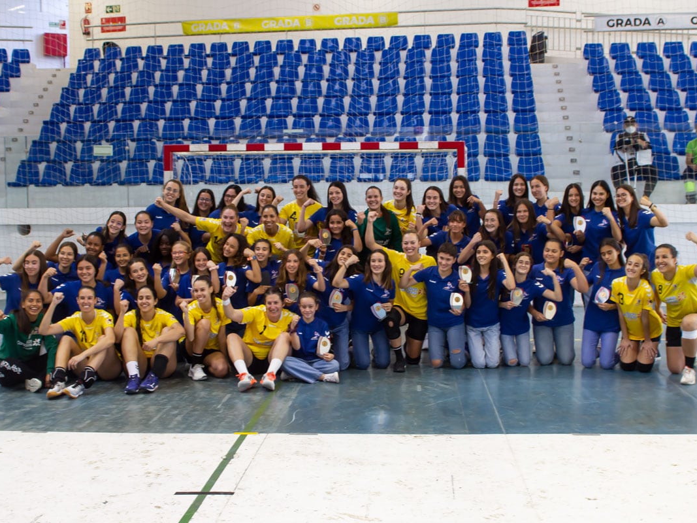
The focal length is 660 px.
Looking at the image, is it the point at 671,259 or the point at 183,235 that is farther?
the point at 183,235

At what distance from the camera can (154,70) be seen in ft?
48.2

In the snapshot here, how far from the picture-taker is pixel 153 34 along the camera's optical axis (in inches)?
665

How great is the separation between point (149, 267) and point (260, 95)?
300 inches

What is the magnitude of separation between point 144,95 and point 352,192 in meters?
6.36

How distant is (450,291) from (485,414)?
1.53 m

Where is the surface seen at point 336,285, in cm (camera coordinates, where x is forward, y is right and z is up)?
(600, -11, -22)

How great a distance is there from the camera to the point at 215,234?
6997 mm

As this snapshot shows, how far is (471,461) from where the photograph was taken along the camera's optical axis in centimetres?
390

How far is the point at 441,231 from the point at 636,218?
1.92m

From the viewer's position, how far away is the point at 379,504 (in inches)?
132

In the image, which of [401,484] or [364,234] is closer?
[401,484]

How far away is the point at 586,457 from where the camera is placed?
395cm

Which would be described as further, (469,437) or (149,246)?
(149,246)

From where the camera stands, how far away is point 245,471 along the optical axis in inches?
149

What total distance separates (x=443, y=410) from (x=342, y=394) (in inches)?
35.0

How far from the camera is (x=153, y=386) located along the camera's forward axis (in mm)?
5459

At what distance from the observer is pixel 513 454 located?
4.00 m

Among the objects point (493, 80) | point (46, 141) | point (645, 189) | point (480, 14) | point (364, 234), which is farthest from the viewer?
point (480, 14)

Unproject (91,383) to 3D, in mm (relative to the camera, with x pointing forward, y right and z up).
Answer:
(5577, -2177, -1033)

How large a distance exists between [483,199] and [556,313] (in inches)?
169

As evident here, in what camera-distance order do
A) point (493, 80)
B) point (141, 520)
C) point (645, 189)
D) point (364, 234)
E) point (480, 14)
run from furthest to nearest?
point (480, 14)
point (493, 80)
point (645, 189)
point (364, 234)
point (141, 520)

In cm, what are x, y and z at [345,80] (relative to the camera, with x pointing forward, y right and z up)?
(1359, -7, 376)
